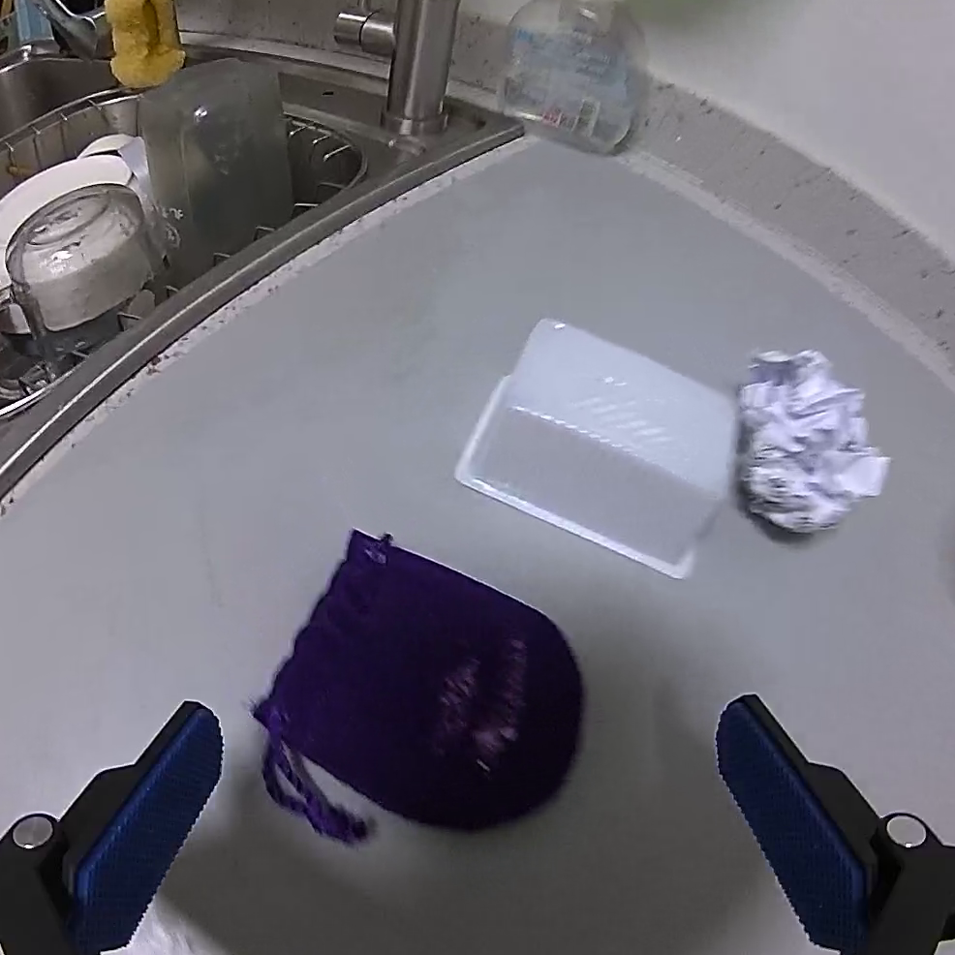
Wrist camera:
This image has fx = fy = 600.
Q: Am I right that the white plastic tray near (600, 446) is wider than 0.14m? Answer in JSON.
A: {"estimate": false}
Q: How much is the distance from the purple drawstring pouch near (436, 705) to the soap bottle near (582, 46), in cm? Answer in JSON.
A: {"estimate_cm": 35.7}
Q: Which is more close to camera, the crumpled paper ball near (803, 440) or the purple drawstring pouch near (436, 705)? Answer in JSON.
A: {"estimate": "purple drawstring pouch"}
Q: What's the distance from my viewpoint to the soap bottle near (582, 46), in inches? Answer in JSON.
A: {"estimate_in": 10.0}
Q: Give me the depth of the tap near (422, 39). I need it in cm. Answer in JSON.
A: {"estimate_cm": 24.4}
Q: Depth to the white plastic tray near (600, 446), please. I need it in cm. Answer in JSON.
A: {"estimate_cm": 15.2}
